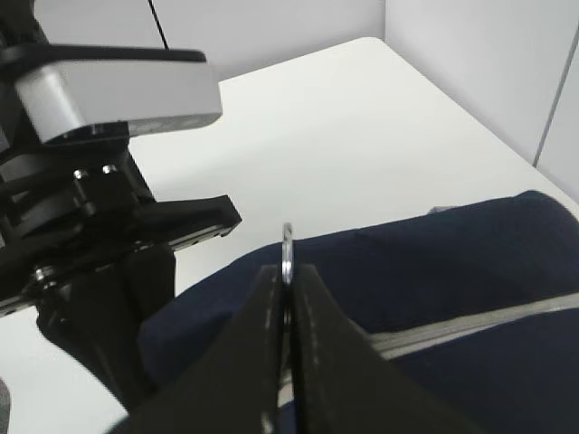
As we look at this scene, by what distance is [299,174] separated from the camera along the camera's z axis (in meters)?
0.592

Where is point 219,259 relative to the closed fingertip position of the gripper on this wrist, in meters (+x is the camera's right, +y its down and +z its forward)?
(-0.081, 0.041, 0.384)

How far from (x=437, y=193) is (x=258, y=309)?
0.474m

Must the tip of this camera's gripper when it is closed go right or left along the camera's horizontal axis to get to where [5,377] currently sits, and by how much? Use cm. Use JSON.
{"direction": "left", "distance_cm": 27.4}

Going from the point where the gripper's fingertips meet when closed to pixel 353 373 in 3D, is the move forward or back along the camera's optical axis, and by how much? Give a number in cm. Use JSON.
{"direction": "back", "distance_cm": 5.1}

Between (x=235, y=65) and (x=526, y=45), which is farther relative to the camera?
(x=235, y=65)

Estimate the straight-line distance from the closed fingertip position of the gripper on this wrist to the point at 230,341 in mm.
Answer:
42

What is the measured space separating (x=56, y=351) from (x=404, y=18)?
0.710m

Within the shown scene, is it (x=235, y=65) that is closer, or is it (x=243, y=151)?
(x=243, y=151)

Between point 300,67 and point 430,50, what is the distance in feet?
0.748

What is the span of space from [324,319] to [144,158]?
0.638 metres

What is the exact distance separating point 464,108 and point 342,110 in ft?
0.588

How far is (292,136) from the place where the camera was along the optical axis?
2.161 ft

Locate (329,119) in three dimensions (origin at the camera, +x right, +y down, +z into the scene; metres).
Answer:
(0.058, -0.123, 0.677)

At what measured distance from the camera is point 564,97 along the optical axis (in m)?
0.468

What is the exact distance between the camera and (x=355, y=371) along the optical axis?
7.1 cm

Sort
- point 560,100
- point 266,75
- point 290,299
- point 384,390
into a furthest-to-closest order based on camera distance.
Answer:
point 266,75
point 560,100
point 290,299
point 384,390

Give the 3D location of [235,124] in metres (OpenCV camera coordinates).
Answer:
(-0.089, -0.121, 0.708)

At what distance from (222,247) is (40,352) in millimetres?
208

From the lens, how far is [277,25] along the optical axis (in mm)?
810

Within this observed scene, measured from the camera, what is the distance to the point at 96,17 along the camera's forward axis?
0.713m

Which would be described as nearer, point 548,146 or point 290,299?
point 290,299

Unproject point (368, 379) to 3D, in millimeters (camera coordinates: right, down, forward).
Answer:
(12, 27, 68)

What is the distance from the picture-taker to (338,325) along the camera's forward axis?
3.37 inches

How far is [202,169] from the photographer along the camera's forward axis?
63.3cm

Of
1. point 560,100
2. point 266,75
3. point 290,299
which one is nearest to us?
point 290,299

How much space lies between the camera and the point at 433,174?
0.554 metres
